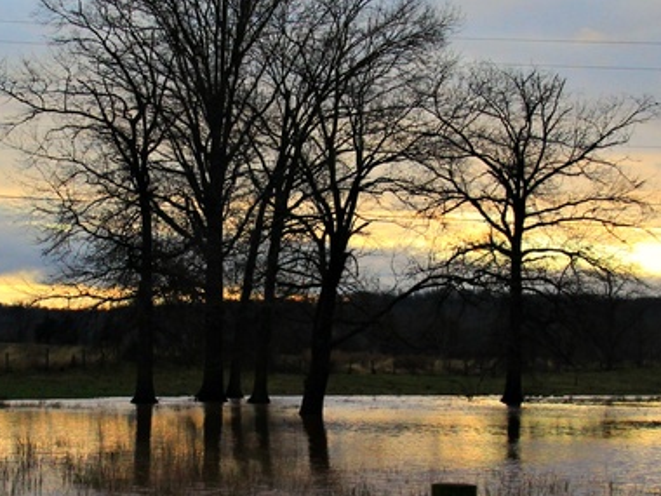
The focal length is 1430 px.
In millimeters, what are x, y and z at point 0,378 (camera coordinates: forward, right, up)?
(62400, -14656, -5792)

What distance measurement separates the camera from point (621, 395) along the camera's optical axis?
2589 inches

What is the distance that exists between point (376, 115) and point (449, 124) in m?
4.72

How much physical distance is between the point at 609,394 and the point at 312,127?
27950mm

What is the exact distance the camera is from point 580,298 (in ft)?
162

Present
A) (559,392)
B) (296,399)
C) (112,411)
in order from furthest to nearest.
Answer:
(559,392) → (296,399) → (112,411)

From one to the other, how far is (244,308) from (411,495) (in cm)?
2402

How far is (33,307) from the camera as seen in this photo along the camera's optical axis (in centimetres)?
4263

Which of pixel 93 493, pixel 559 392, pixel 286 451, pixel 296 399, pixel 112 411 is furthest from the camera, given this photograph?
pixel 559 392

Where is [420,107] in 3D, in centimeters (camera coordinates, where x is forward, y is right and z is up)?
(4472, 272, 432)

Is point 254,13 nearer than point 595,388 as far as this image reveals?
Yes

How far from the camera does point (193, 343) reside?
45510mm

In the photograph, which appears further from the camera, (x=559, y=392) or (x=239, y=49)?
(x=559, y=392)

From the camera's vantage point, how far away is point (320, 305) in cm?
4516

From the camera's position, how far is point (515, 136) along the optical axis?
53.1 m

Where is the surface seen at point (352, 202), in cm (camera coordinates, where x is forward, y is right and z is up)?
(4505, 65, 140)

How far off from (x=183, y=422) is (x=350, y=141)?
449 inches

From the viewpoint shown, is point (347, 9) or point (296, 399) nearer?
point (347, 9)

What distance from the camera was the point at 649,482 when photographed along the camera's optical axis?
74.3 ft

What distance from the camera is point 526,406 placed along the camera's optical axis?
54.8m

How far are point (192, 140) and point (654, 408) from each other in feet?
67.2

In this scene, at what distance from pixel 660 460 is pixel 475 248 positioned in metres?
22.9

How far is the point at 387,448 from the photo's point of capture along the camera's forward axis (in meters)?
30.2
